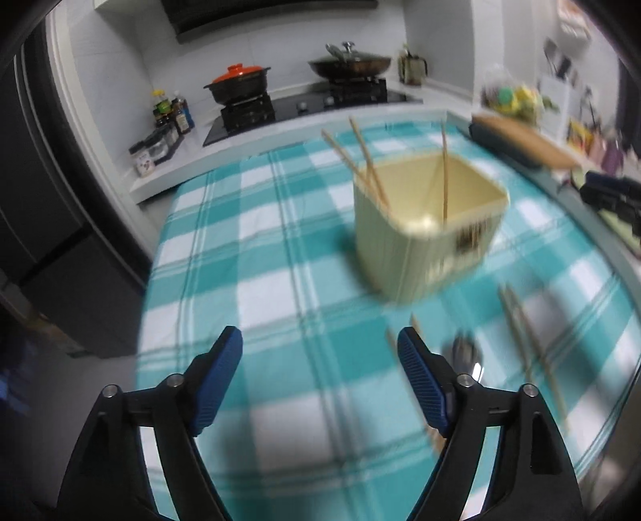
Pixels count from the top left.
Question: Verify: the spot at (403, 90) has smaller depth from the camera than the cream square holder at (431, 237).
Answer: Nope.

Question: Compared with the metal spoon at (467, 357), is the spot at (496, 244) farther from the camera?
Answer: Yep.

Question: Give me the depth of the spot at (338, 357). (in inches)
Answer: 10.2 inches.

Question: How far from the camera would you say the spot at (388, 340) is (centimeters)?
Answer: 26.1 centimeters.

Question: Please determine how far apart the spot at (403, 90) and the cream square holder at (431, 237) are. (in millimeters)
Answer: 1022 millimeters.

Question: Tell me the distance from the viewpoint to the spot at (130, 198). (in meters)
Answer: 0.563 meters.

